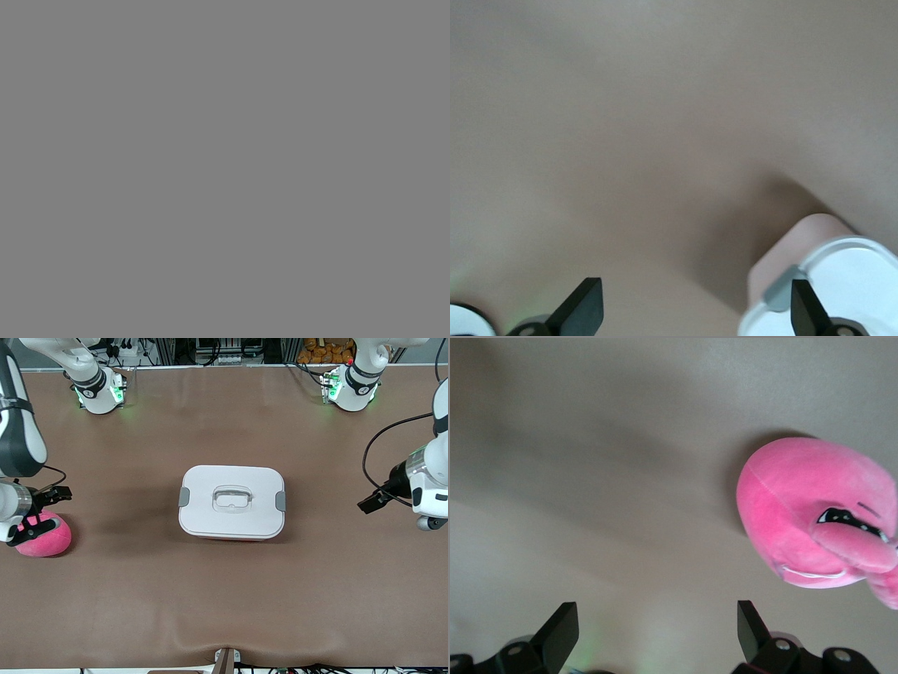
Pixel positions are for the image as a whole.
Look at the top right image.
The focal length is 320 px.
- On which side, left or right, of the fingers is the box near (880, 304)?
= right
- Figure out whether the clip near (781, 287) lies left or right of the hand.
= right
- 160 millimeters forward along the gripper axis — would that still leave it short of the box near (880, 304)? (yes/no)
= Yes
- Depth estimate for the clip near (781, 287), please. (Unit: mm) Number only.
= 403
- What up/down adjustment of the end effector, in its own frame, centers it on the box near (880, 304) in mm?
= down 127
